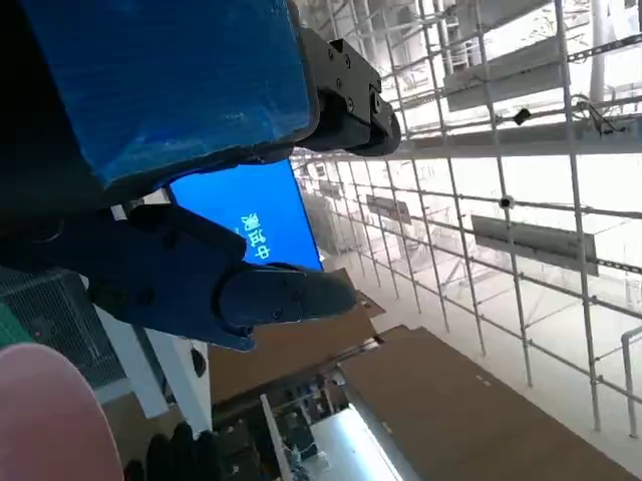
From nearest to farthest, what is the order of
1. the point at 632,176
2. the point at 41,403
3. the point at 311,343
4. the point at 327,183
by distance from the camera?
1. the point at 41,403
2. the point at 632,176
3. the point at 311,343
4. the point at 327,183

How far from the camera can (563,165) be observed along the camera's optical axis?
256.5cm

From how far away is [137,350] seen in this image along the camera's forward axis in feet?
3.184

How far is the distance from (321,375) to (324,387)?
0.358 ft

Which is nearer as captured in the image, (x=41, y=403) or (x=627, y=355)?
(x=41, y=403)

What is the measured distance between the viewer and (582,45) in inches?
87.29

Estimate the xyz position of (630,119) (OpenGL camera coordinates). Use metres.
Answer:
(1.547, 0.615, -1.939)

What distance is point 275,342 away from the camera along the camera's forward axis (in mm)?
3719

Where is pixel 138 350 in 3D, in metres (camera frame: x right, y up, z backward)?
(-0.449, -0.267, -0.971)

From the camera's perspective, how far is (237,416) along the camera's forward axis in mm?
2943

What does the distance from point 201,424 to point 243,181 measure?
2.184ft

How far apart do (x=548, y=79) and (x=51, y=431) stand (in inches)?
111.22

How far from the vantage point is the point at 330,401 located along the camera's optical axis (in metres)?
3.520

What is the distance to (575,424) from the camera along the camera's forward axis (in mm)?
2757

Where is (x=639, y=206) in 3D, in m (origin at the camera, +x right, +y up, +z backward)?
(1.858, 0.210, -2.262)

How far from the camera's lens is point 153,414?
3.284 feet

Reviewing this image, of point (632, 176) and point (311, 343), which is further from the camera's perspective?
point (311, 343)

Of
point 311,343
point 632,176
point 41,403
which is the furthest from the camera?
point 311,343

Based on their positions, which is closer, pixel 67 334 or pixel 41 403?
pixel 41 403

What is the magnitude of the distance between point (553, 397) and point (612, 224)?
137.5 cm

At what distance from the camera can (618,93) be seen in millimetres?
2177

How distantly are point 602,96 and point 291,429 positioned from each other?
10.025 feet

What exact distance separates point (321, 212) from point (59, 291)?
4.853 meters
